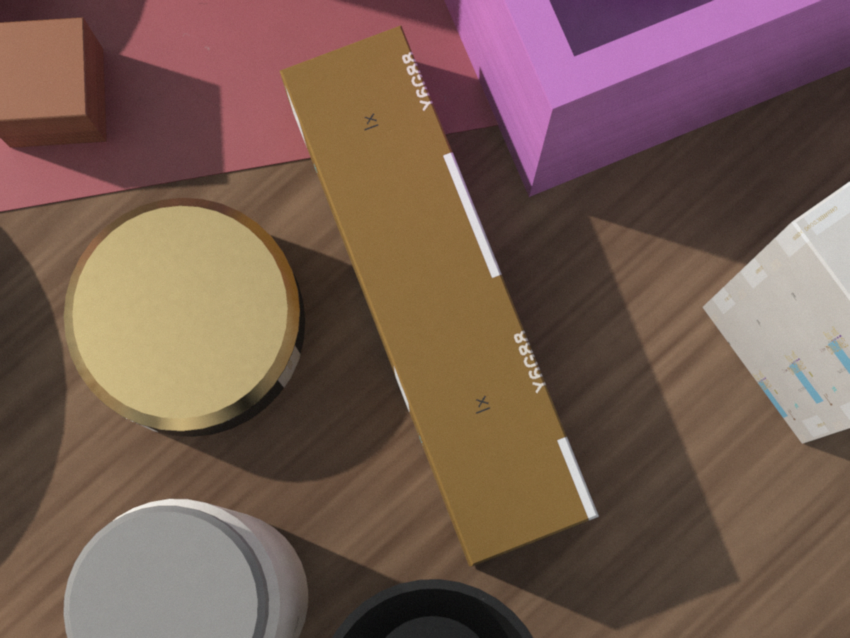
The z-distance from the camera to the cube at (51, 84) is 23.0 inches.
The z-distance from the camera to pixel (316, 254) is 24.2 inches.
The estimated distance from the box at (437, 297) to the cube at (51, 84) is 6.3 inches.
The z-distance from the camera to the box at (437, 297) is 22.5 inches.
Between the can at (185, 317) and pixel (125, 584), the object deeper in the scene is the can at (185, 317).
